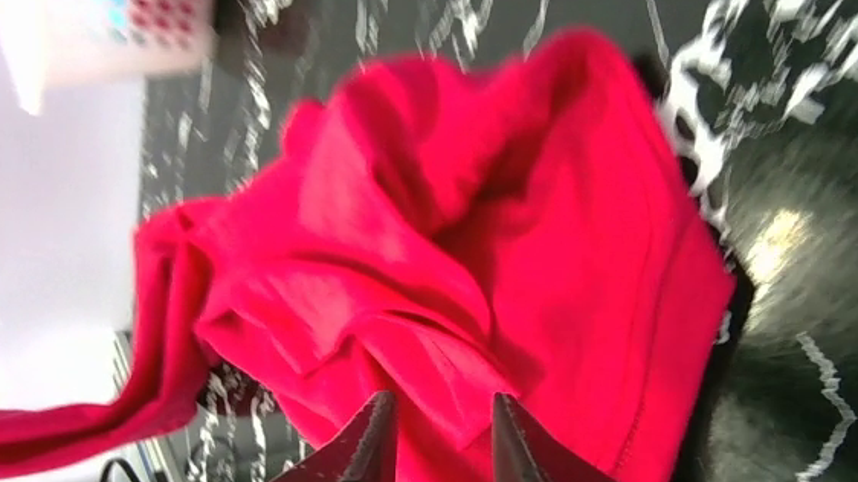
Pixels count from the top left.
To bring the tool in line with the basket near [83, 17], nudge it left.
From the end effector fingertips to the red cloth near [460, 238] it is 2 inches.
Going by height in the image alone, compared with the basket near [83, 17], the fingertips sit lower.
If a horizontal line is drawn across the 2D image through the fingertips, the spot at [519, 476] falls below it.
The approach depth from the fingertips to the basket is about 10 inches.
